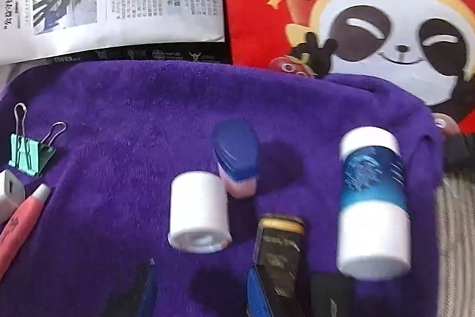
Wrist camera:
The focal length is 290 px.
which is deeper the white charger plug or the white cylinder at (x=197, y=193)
the white charger plug
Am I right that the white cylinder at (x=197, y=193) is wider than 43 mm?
nope
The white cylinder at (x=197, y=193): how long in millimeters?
approx. 41 mm
